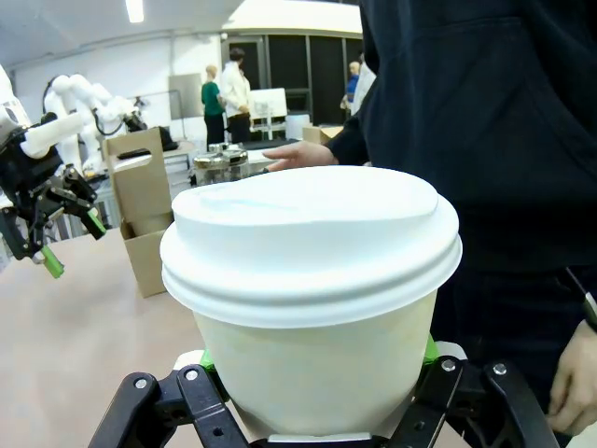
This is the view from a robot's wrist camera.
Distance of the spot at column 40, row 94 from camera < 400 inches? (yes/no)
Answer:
yes
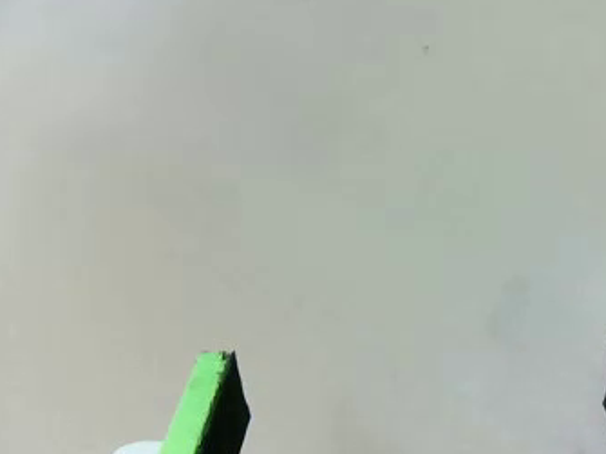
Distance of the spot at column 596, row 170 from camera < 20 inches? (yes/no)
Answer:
yes
